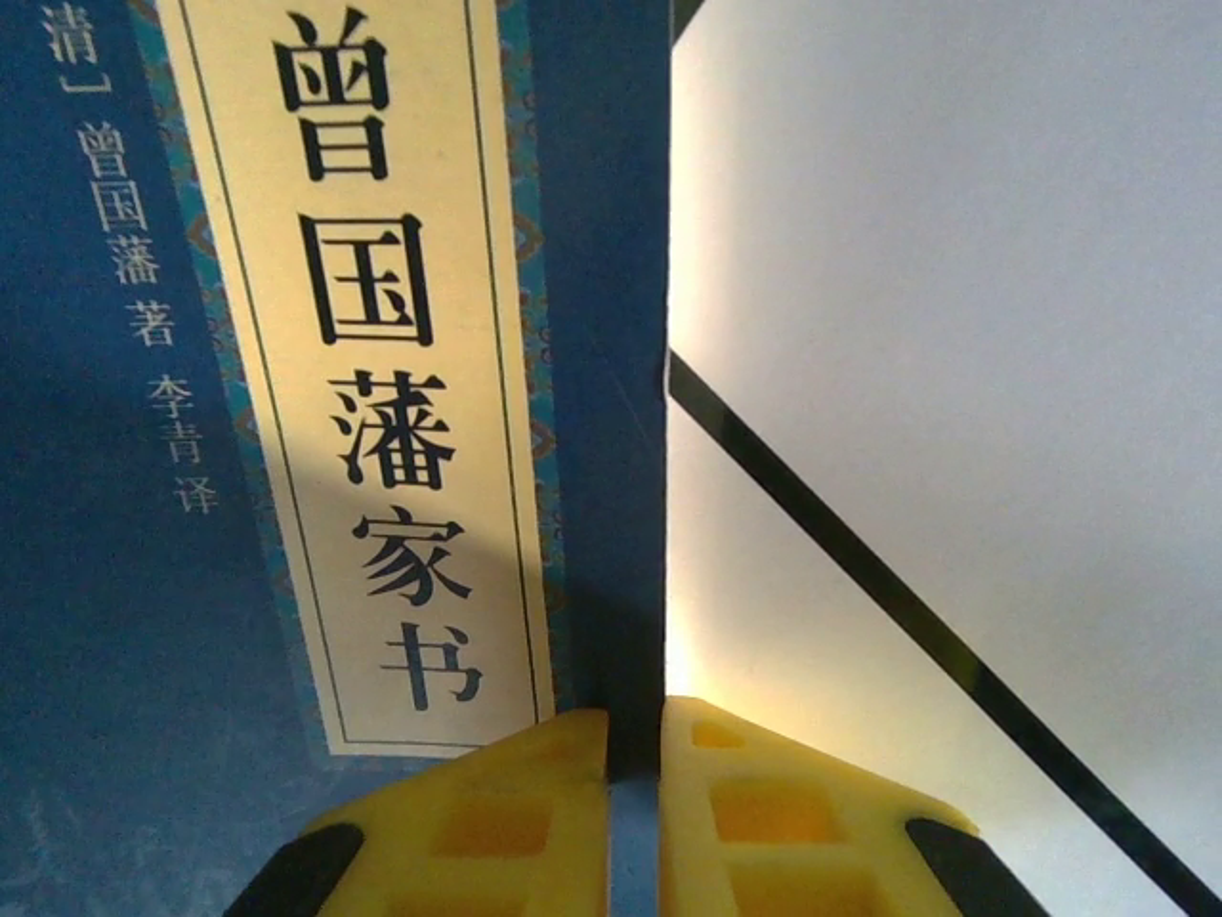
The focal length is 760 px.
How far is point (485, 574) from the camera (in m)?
0.080
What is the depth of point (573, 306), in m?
0.066
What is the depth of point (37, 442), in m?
0.080
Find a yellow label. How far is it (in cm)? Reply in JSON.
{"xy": [346, 125], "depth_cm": 6.1}
